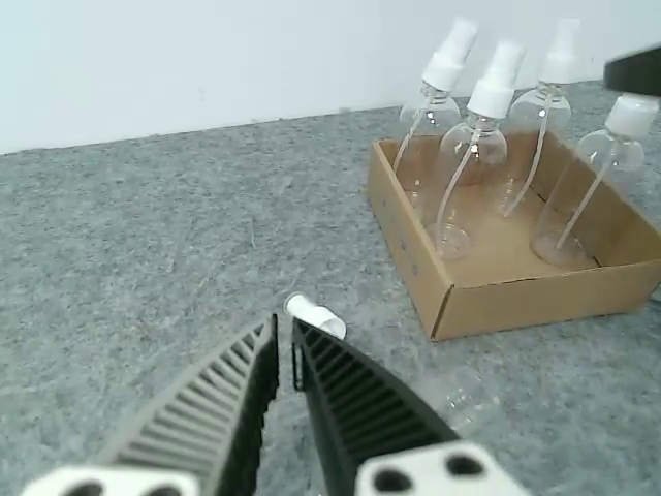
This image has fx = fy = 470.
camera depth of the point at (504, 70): 12.3in
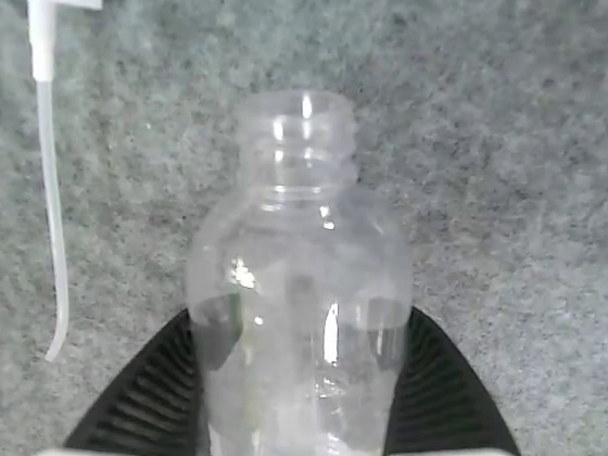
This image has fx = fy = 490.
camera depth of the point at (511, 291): 5.8in
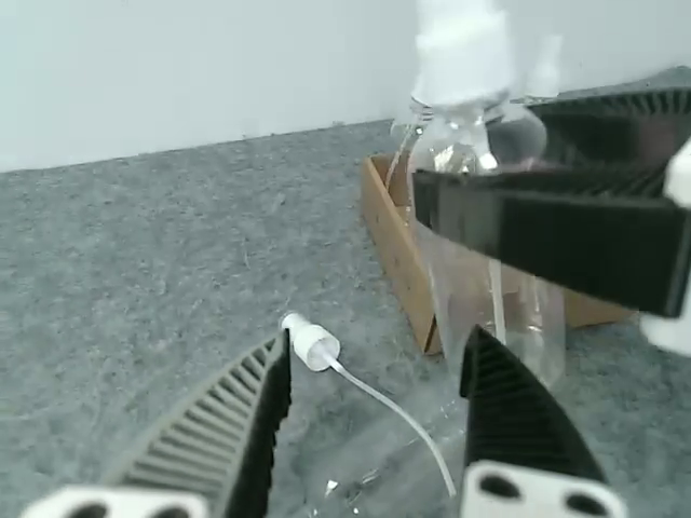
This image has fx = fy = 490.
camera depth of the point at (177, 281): 12.1in
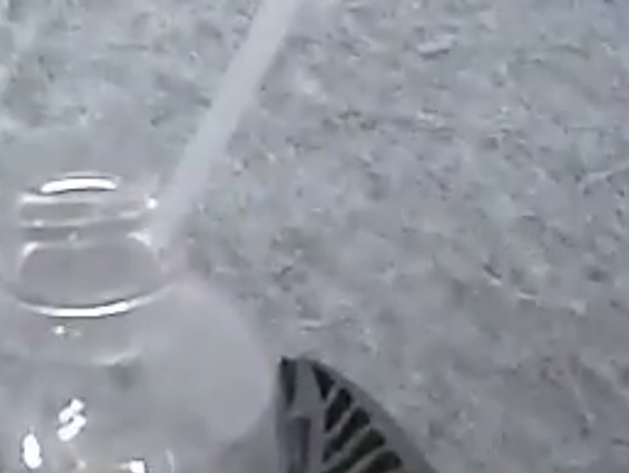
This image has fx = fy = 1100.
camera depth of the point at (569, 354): 12.2in
